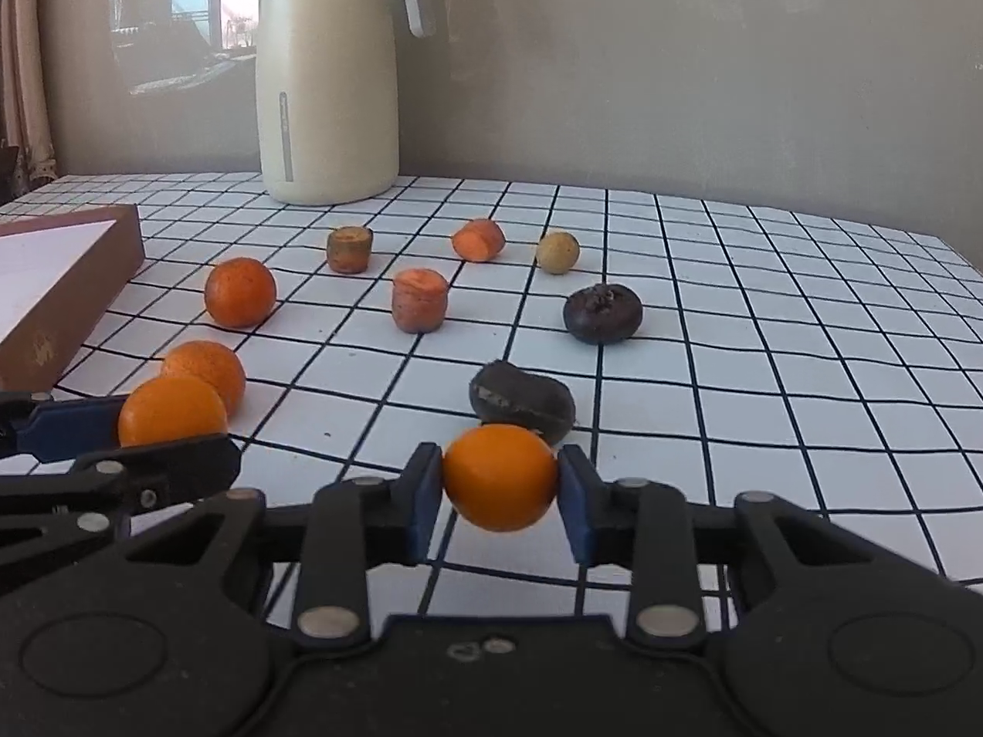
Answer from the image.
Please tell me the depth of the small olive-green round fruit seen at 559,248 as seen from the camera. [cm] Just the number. 36.3
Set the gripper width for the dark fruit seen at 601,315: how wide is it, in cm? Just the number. 4.2
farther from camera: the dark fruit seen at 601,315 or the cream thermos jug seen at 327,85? cream thermos jug
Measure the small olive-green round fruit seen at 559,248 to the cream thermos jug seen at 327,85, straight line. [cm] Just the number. 25.0
